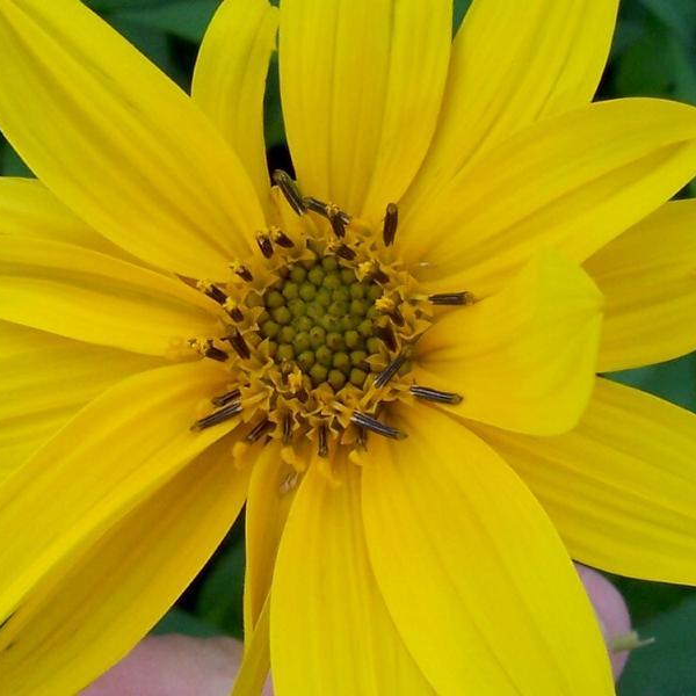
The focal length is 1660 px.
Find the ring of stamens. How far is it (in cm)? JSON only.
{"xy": [318, 327], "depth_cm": 13.3}
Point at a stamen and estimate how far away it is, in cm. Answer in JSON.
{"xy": [376, 426], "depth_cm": 12.8}
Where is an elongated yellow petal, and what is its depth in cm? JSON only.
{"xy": [559, 190], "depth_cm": 12.3}
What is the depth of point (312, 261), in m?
0.135
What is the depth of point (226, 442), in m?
0.134
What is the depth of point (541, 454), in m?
0.127
